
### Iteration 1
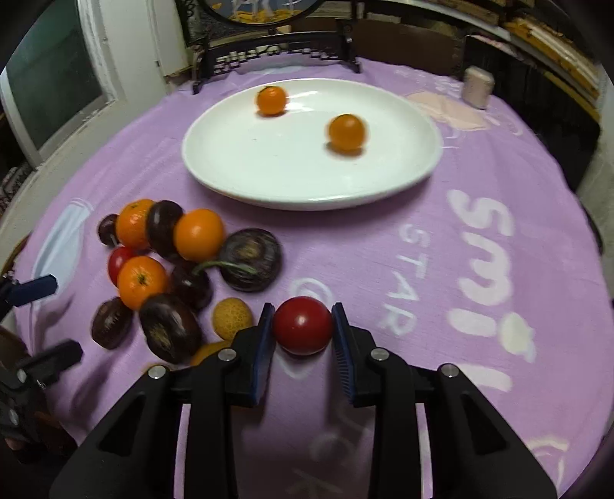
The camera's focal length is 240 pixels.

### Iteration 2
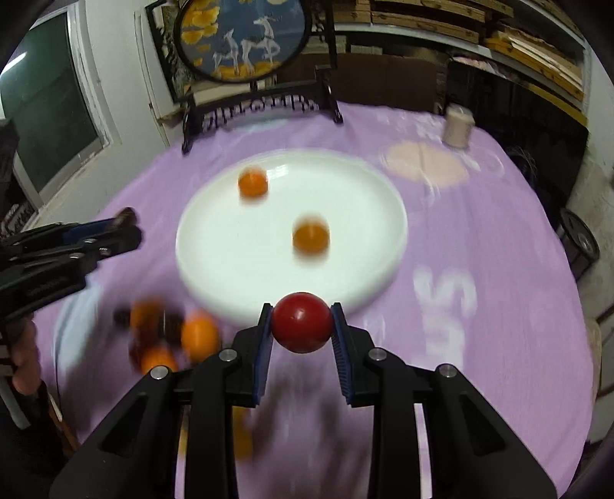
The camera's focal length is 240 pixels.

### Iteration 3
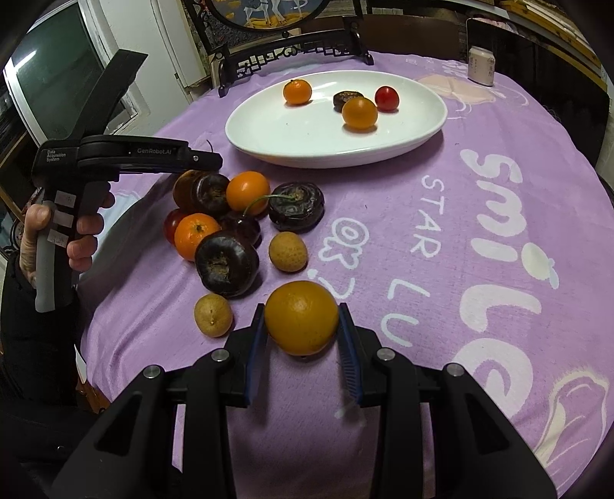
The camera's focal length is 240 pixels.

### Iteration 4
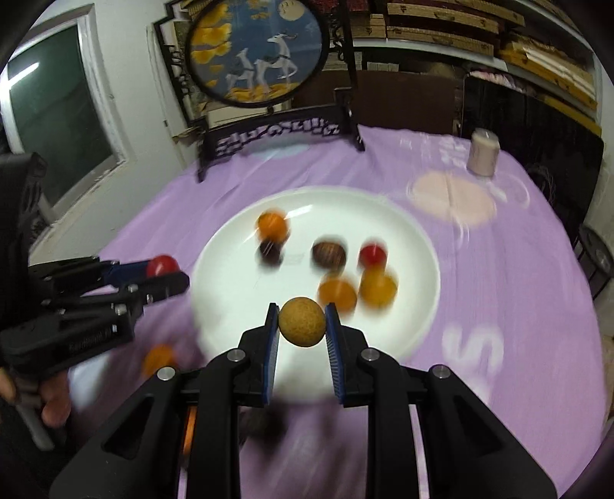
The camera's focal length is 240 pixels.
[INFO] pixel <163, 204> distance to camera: 0.441 m.
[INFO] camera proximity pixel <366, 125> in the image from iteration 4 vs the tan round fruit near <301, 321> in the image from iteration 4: The tan round fruit near <301, 321> in the image from iteration 4.
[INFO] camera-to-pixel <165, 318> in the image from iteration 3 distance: 0.148 m.
